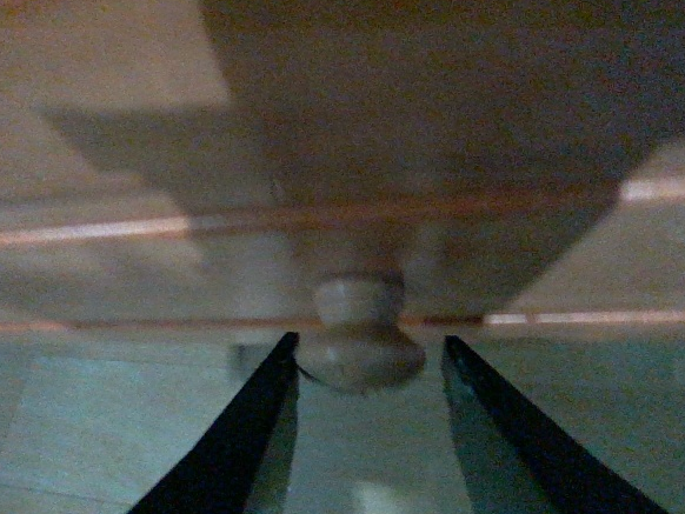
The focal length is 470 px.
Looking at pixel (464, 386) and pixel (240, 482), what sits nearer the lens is pixel (240, 482).
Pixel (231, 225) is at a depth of 77 mm.
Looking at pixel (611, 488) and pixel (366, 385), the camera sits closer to pixel (611, 488).
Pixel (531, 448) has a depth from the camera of 70 mm.
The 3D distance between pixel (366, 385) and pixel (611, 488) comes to 40 mm.
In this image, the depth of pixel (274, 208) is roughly 72 mm.
